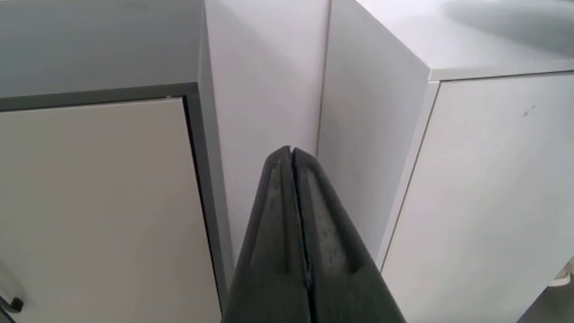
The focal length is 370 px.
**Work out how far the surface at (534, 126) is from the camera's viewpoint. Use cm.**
33.3

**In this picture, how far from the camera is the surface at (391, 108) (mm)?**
346

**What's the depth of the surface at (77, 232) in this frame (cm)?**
33.3

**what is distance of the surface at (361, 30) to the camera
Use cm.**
40.3

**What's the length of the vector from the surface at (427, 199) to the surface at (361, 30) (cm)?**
18.7

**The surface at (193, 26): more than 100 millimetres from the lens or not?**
Yes

